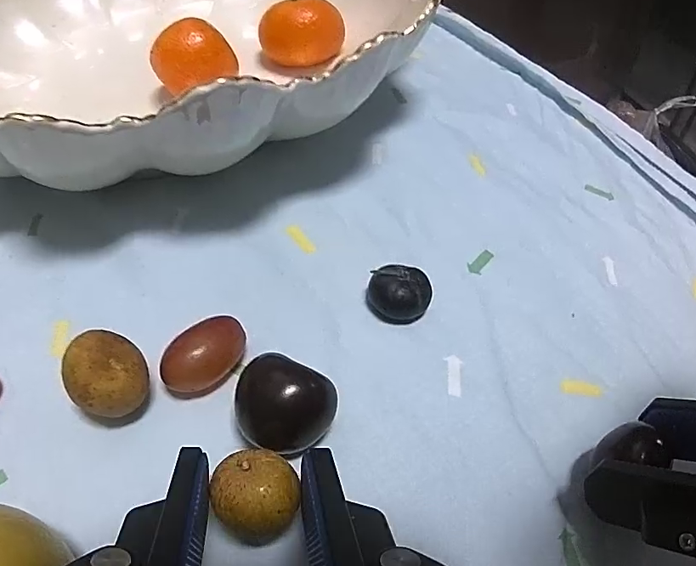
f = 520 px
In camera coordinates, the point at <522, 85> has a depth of 11.7 inches.
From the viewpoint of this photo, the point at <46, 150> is 5.6 inches away.
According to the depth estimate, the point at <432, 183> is 9.0 inches from the camera.
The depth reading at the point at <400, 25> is 9.3 inches.
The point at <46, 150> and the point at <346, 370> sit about 4.7 inches from each other.
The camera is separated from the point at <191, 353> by 5.9 inches.
